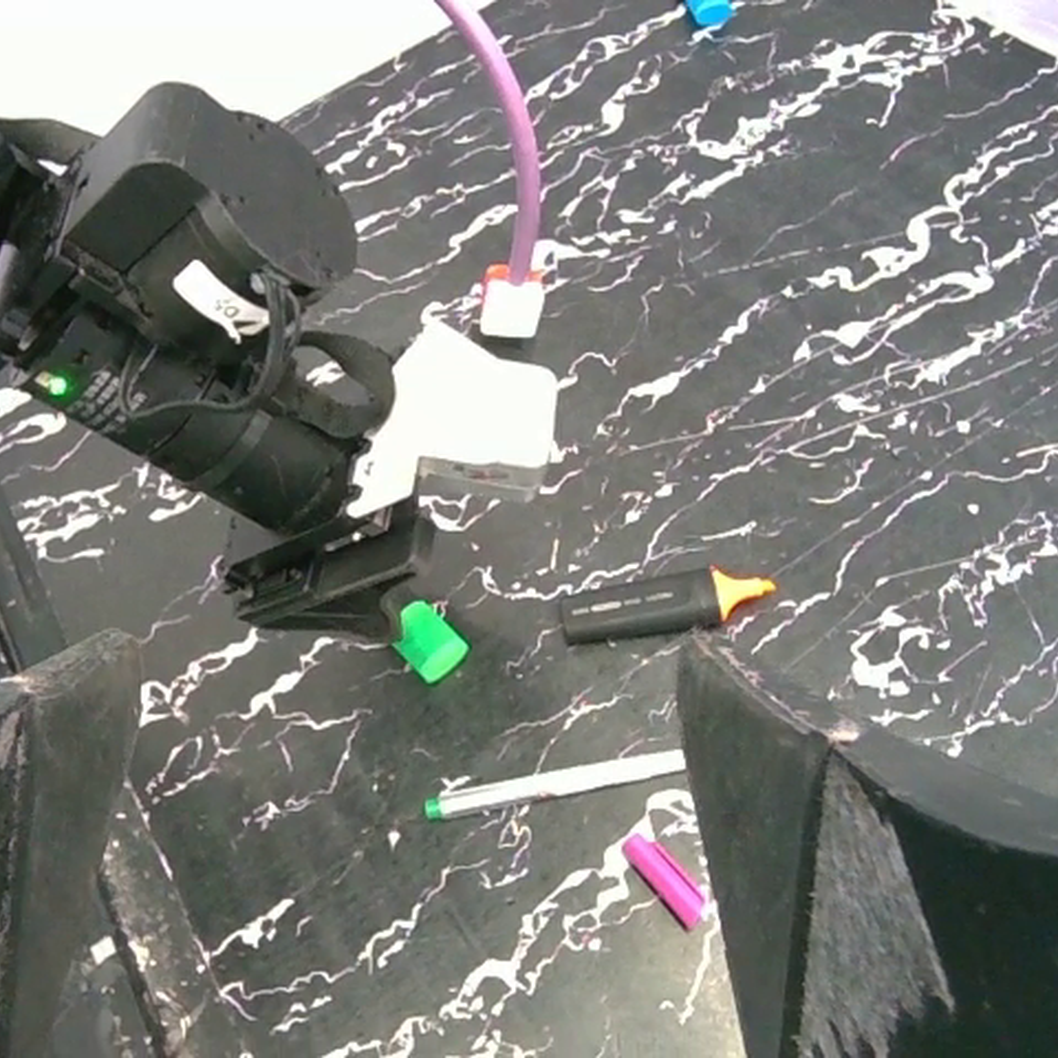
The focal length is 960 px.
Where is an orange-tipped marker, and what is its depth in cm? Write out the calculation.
Pixel: (671, 605)
Edge pixels: (560, 623), (775, 585)
Size in the image = √((775 - 560)² + (623 - 585)²) = 218 px
Physical size ≈ 10.2 cm
Distance from the camera = focal length · physical size / size in the image = 960 · 10.2 / 218 = 44.9 cm
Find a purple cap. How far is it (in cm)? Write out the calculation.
Pixel: (651, 860)
Edge pixels: (630, 835), (700, 917)
Size in the image = √((700 - 630)² + (917 - 835)²) = 108 px
Physical size ≈ 4.1 cm
Distance from the camera = focal length · physical size / size in the image = 960 · 4.1 / 108 = 36.4 cm
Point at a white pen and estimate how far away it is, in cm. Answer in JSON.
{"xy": [594, 776], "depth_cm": 42.0}
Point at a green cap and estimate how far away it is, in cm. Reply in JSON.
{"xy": [430, 649], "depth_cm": 45.3}
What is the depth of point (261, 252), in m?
0.26
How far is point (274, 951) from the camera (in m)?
0.41
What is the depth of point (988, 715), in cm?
40.9
